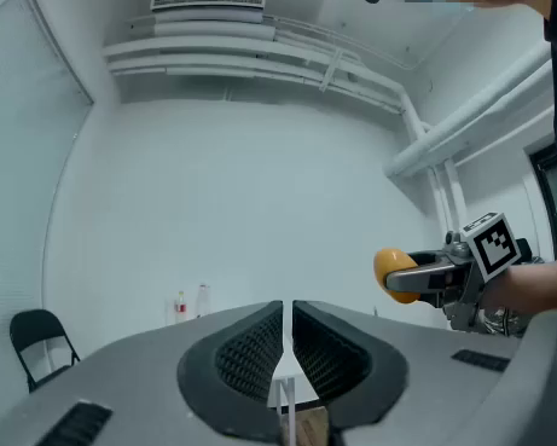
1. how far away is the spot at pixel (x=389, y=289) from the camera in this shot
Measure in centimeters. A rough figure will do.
approx. 22 centimeters
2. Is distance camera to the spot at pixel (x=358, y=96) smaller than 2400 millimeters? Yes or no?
yes
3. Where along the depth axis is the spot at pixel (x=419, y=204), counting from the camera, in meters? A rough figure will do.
approx. 1.77 meters
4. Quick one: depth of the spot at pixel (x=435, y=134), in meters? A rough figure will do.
approx. 1.11 meters
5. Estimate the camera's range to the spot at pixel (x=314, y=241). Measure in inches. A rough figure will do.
approx. 56 inches
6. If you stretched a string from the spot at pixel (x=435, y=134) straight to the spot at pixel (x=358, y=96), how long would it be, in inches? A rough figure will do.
approx. 36 inches
